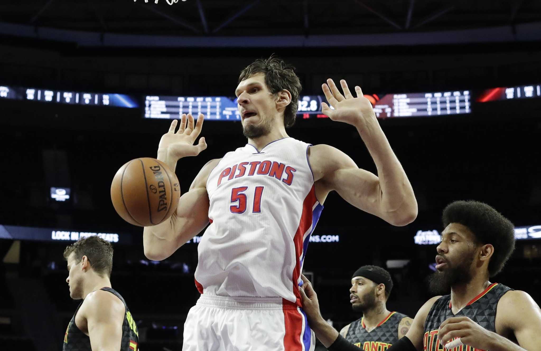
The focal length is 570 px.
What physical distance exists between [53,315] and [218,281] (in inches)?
541

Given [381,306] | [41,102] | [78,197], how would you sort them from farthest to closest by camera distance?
[78,197]
[41,102]
[381,306]

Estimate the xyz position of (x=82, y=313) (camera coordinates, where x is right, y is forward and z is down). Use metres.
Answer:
(-1.28, 3.84, 0.93)

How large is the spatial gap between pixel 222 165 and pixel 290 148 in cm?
36

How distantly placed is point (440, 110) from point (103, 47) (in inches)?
346

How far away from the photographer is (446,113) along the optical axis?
1355cm

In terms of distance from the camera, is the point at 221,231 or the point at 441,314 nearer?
the point at 221,231

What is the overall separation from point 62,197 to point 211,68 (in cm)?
543

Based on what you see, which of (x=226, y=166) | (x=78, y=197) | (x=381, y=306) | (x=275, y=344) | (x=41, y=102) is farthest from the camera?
(x=78, y=197)

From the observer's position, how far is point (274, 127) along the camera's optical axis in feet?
9.11

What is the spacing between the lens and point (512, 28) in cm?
1509

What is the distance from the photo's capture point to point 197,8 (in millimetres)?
14859

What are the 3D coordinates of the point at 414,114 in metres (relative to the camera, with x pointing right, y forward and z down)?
(3.46, 13.61, -1.46)

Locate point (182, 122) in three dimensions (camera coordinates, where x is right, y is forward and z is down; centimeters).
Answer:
(-48, 309, -29)

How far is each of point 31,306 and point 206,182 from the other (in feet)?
44.9

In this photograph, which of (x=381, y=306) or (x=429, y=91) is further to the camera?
(x=429, y=91)

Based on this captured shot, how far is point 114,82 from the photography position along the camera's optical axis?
634 inches

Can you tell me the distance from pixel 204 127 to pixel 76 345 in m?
10.9

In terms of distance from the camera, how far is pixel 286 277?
245cm

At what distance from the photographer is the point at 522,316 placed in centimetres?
262

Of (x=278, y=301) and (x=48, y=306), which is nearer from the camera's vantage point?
(x=278, y=301)

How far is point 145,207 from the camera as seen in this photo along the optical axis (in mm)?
2490

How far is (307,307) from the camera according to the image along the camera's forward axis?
255cm
